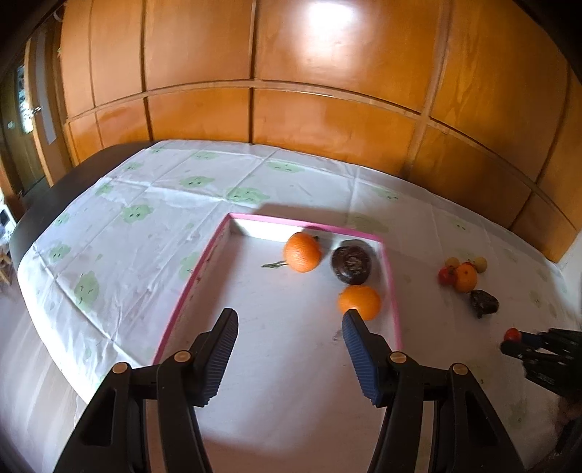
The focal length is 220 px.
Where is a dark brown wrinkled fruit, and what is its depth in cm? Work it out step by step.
Location: (351, 264)
Opposite edges: (331, 265), (370, 265)
Size in pixels = 370 − 331 = 39 px
Physical size ≈ 4.1 cm
Depth = focal length × physical size / size in pixels = 220 × 4.1 / 39 = 23.1 cm
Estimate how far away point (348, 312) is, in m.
0.112
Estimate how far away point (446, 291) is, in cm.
24.0
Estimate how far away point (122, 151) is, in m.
0.491
